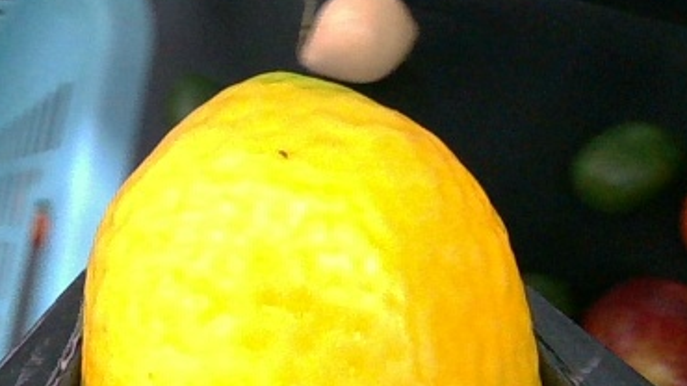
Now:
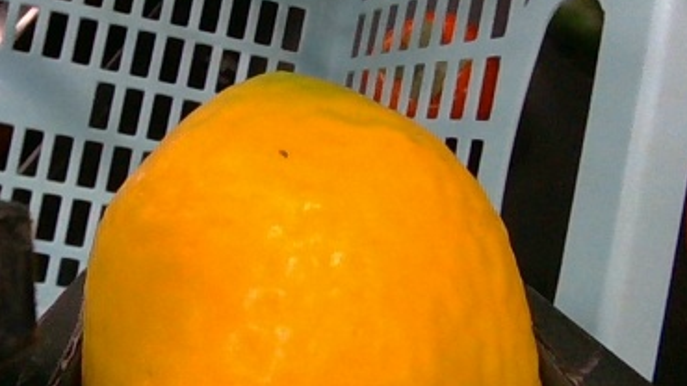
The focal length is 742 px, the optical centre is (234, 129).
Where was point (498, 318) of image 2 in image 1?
on the gripper
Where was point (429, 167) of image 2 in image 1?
moved
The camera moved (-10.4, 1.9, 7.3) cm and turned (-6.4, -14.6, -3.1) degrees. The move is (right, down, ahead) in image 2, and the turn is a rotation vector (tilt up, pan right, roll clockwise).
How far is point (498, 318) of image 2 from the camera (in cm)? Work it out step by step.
In image 1: it moves with the camera, so can't triangulate
Depth ≈ 7.2 cm
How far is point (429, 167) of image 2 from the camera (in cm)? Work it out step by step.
In image 1: it moved, so can't triangulate
Depth ≈ 7.5 cm
